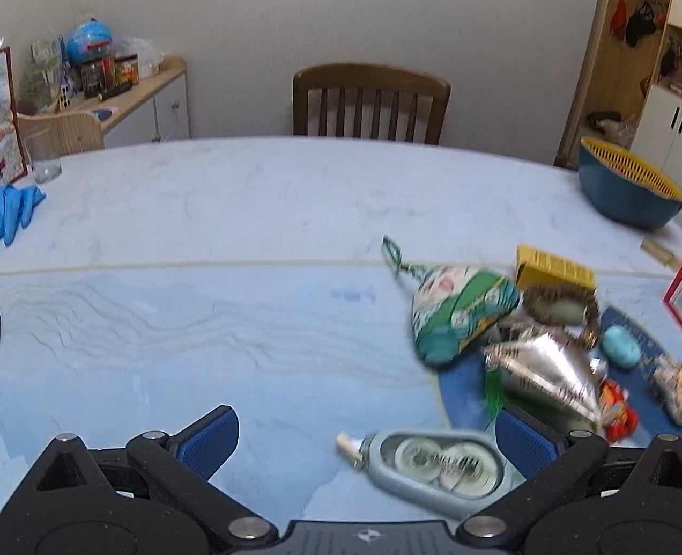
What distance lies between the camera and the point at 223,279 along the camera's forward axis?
0.324 meters

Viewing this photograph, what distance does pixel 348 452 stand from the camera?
0.201 m

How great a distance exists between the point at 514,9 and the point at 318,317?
1.252 metres

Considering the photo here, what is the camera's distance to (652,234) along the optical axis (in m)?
0.476

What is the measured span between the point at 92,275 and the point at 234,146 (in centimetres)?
30.8

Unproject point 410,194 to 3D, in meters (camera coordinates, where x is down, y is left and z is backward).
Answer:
(-0.098, -0.081, -0.461)

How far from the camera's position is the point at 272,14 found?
0.966 meters

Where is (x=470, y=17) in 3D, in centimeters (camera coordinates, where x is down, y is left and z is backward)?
(-81.3, -37.7, -100.3)

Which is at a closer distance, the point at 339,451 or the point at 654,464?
the point at 654,464

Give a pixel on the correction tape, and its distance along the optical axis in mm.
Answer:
[434, 465], 194 mm

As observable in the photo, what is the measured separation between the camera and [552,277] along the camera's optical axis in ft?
1.029

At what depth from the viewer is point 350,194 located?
1.477 ft

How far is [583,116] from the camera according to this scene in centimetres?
258.2

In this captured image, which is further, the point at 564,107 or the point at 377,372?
the point at 564,107

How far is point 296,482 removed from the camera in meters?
0.196

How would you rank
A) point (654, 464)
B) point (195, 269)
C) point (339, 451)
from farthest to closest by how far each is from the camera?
1. point (195, 269)
2. point (339, 451)
3. point (654, 464)

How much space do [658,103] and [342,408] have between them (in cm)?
277.2

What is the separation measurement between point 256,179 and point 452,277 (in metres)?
0.293
